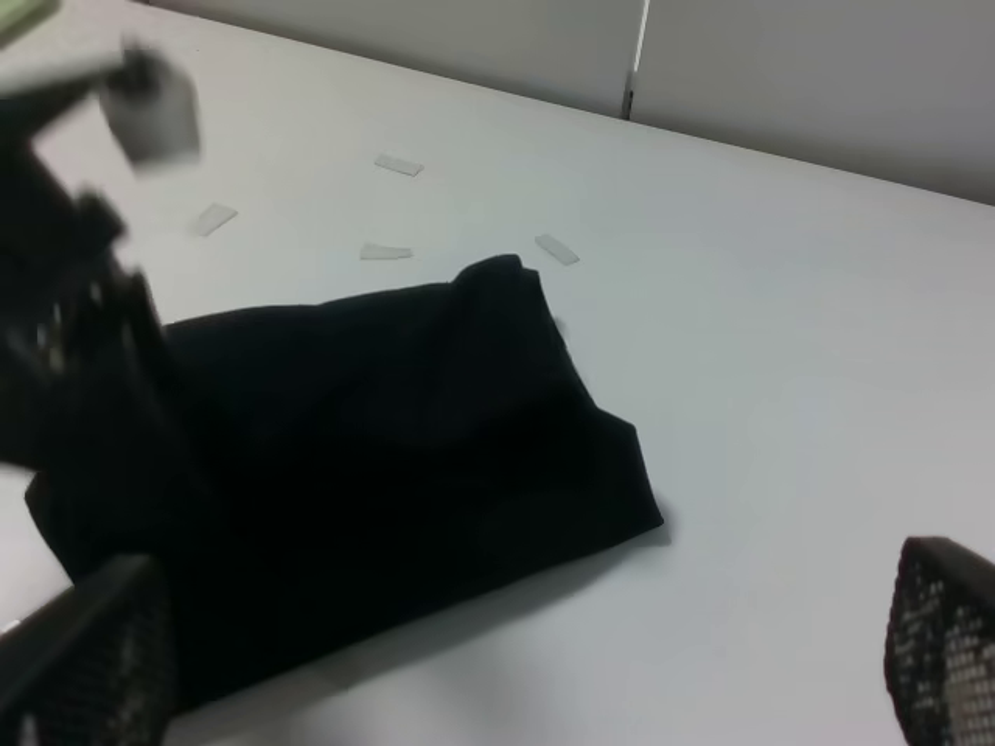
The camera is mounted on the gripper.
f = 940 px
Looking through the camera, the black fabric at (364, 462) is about 43.0cm away.
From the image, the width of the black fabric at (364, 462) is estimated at 24.9cm.
